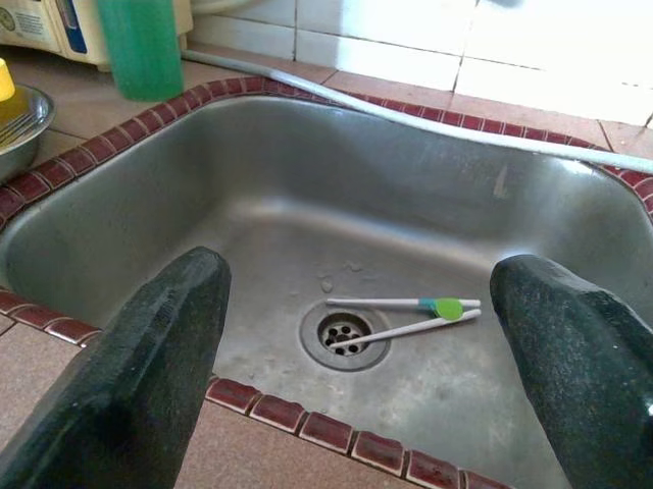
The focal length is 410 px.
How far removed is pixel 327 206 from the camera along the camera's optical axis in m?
0.468

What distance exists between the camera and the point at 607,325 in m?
0.066

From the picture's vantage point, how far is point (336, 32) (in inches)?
17.47

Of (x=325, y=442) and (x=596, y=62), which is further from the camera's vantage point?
(x=596, y=62)

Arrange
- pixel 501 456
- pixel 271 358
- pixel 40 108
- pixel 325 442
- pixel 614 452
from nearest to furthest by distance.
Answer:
pixel 614 452, pixel 325 442, pixel 40 108, pixel 501 456, pixel 271 358

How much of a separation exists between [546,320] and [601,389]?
16 mm

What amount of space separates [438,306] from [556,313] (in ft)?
1.073

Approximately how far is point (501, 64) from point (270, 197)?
278mm

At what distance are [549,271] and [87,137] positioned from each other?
32.2 centimetres

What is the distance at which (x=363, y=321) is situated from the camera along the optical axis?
1.266 feet

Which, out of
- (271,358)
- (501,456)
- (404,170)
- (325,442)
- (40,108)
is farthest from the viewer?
(404,170)

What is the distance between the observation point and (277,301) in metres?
0.396

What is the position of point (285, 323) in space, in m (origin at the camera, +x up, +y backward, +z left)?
(-0.077, -0.377, 0.038)

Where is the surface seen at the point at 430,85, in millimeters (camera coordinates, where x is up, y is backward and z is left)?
(167, -440, -112)

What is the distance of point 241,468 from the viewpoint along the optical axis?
0.430 ft

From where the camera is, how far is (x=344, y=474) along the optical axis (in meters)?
0.132

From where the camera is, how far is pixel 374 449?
0.141 m

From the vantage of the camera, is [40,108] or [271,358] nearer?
[40,108]

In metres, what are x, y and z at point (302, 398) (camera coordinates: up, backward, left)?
(-0.126, -0.324, 0.019)

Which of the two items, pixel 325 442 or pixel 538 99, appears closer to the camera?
pixel 325 442

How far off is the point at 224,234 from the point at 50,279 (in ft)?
0.649

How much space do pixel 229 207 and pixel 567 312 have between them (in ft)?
1.350

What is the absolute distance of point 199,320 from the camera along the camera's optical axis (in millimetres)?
78
